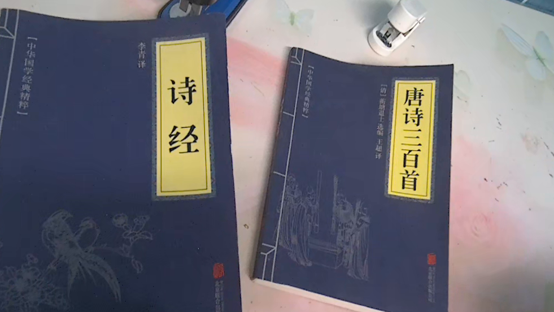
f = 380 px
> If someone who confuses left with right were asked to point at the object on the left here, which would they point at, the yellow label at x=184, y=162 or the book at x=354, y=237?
the book
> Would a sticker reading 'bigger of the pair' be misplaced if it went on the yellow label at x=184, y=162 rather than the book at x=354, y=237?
yes
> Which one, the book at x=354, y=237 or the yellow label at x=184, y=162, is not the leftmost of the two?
the book
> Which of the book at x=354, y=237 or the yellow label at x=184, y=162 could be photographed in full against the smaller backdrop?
the yellow label
